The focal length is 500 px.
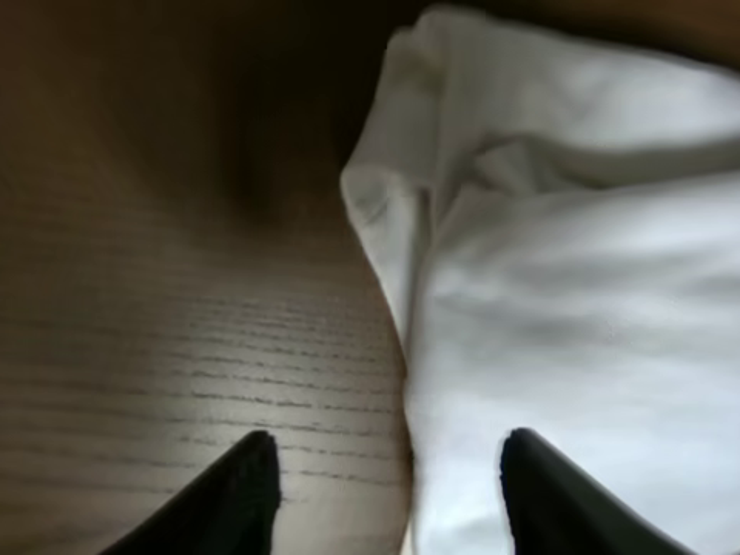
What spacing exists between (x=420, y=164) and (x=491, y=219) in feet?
0.08

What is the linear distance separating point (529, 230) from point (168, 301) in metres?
0.10

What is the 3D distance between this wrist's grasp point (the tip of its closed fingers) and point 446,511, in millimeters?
65

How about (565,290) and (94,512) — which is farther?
(94,512)

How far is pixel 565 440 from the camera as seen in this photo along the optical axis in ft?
0.47

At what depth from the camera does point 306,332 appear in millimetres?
157

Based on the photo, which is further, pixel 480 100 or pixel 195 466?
pixel 195 466

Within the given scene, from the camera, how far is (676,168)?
0.446 feet

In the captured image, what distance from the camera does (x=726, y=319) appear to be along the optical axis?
142 mm

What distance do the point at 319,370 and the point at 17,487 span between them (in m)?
0.10

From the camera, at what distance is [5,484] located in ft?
0.50

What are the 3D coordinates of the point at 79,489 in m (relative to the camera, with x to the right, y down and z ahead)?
(-0.089, 0.065, 0.157)

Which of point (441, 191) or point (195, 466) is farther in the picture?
point (195, 466)

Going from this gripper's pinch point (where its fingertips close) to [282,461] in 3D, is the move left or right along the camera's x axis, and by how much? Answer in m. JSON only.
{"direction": "left", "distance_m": 0.032}

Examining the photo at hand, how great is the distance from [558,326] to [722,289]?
1.98 inches

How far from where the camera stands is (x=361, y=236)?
0.14 metres

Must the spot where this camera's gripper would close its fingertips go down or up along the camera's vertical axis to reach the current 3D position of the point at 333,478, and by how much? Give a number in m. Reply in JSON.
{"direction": "down", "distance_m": 0.035}

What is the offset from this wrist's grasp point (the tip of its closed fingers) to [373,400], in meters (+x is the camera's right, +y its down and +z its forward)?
(-0.002, 0.007, 0.072)

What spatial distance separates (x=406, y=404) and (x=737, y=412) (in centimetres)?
10.4

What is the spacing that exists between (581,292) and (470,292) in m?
0.03

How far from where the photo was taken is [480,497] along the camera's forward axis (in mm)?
146

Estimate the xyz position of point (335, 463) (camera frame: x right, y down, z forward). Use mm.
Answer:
(-12, 63, 170)

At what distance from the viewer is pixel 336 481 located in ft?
0.57

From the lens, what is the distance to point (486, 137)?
5.30 inches

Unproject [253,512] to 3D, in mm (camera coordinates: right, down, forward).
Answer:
(-19, 38, 81)
